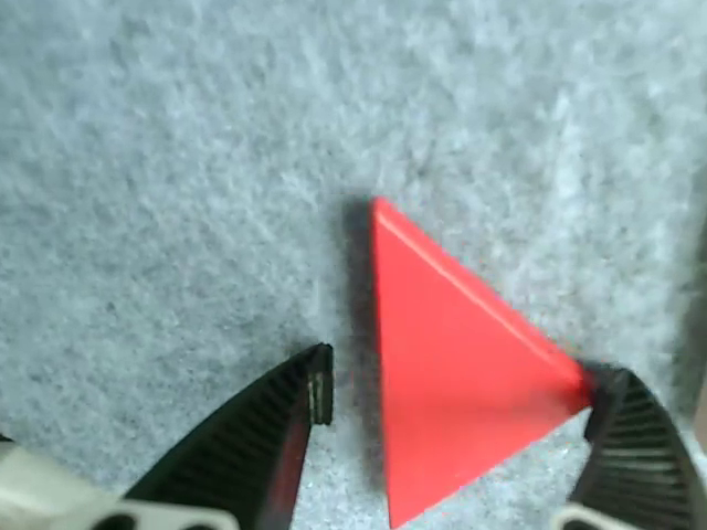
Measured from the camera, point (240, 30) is 8.6 cm away.
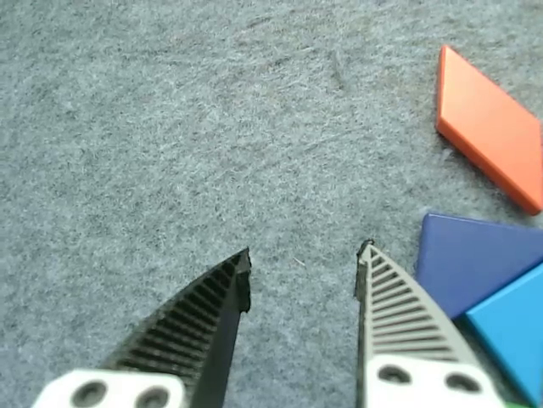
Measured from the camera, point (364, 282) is 11.5 cm away.
